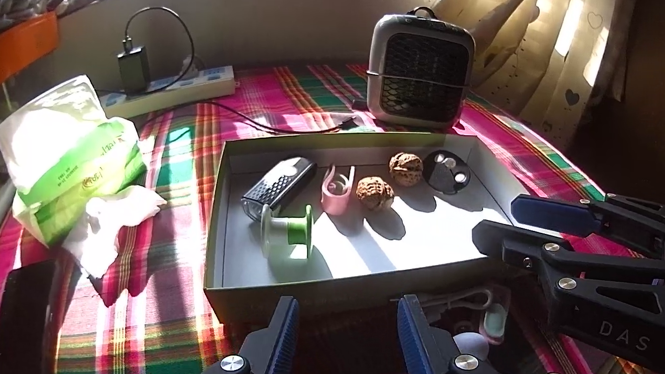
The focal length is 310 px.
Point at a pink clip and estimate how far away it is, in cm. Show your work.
Location: (337, 186)
Edges: (321, 187), (351, 192)
Span in pixels = √((351 − 321)² + (192 − 187)²) = 30 px
Physical span ≈ 2.3 cm
Depth = focal length × physical span ÷ span in pixels = 310 × 2.3 ÷ 30 = 23.8 cm
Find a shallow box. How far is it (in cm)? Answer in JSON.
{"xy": [368, 259], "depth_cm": 20.4}
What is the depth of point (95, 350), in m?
0.131
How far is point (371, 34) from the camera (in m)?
0.552
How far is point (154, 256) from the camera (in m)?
0.185
